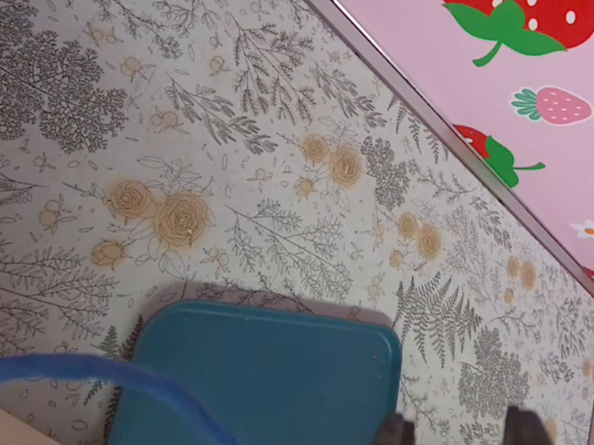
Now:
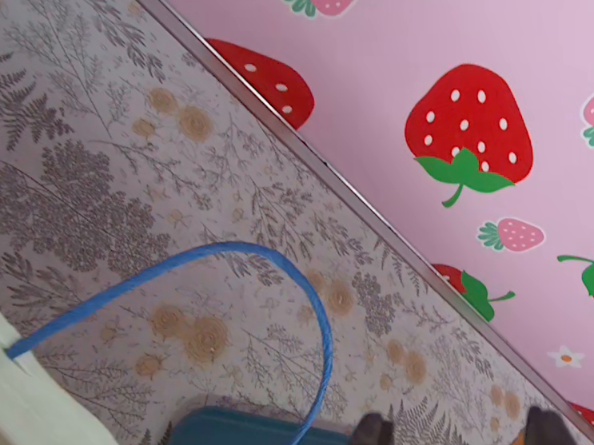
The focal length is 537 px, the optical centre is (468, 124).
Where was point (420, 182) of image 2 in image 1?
[448, 34]
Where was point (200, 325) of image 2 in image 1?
[172, 203]
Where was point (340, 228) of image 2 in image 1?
[347, 83]
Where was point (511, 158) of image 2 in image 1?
[568, 17]
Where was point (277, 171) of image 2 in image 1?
[268, 8]
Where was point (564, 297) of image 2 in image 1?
out of view
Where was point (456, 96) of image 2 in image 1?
out of view
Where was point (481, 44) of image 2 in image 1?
out of view
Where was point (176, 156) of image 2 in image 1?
out of view
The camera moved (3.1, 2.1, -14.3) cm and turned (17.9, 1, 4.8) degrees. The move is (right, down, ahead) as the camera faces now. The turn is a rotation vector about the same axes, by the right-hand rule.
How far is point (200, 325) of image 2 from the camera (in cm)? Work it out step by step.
Same point in image 1: (172, 203)
Lens distortion: small, but non-square pixels can throw off triangulation
Depth by eye ≈ 52.0 cm
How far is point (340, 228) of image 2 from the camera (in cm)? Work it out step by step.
Same point in image 1: (347, 83)
Lens distortion: small, but non-square pixels can throw off triangulation
Depth by eye ≈ 68.6 cm
